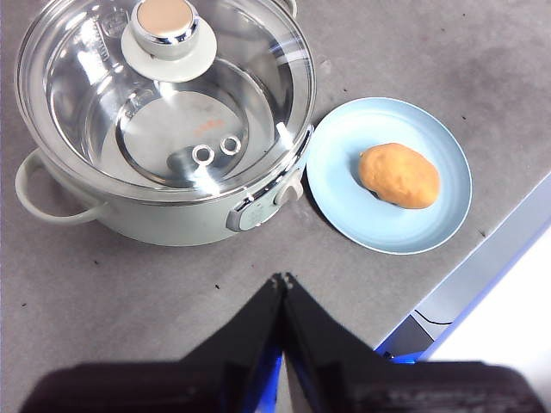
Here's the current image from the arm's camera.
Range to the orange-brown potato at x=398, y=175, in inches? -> The orange-brown potato at x=398, y=175 sits about 16.7 inches away.
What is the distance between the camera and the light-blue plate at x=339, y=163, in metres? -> Its depth is about 0.470 metres.
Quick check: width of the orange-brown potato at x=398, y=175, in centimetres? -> Something like 6.5 centimetres.
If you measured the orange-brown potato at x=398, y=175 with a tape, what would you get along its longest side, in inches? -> It measures roughly 3.7 inches.
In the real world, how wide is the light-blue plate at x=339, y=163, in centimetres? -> I'd estimate 19.5 centimetres.
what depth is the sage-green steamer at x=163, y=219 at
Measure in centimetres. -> Depth: 31.8 centimetres.
